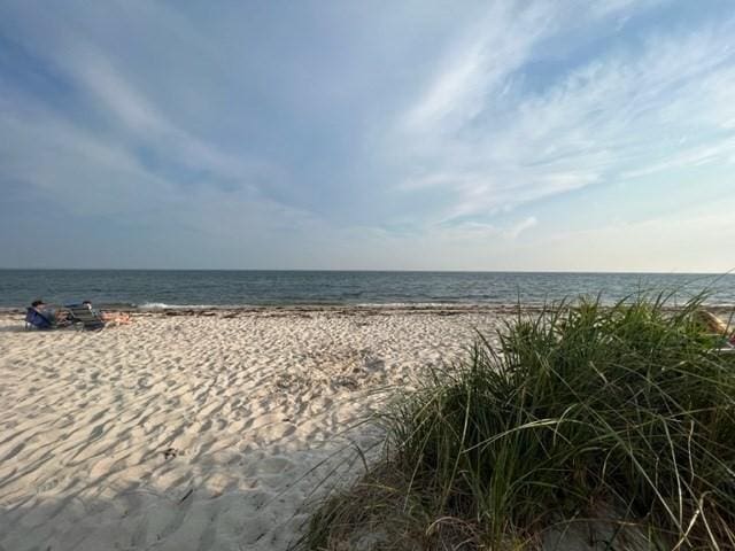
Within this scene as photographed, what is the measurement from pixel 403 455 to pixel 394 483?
0.57 feet

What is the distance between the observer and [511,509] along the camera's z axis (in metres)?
1.48

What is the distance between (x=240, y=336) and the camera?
9.45 metres

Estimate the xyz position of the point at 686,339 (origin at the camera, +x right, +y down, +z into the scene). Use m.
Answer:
(1.59, 0.32, 1.77)

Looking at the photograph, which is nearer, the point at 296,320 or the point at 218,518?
the point at 218,518

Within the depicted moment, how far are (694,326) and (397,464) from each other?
1.87 metres

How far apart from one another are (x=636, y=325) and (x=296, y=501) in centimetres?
246

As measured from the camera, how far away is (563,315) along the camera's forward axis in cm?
231

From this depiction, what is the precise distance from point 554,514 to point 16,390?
685cm

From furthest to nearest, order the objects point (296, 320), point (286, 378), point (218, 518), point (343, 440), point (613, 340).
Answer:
1. point (296, 320)
2. point (286, 378)
3. point (343, 440)
4. point (218, 518)
5. point (613, 340)

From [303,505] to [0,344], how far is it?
989cm

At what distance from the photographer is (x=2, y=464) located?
3.16 meters

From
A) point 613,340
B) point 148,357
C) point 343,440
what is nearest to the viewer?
point 613,340

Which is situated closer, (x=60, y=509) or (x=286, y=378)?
(x=60, y=509)

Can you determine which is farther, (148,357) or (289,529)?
(148,357)

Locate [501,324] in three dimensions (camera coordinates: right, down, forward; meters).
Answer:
(4.71, 1.72, 12.48)

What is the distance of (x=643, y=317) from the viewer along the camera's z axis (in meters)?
2.03

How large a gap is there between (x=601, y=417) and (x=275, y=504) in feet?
7.10

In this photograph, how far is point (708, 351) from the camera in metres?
1.72

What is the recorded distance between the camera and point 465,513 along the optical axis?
1603mm

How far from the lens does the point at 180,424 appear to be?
4.00 meters

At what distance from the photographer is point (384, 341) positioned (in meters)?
8.95

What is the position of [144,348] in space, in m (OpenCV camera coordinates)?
(-4.93, 1.61, 7.82)
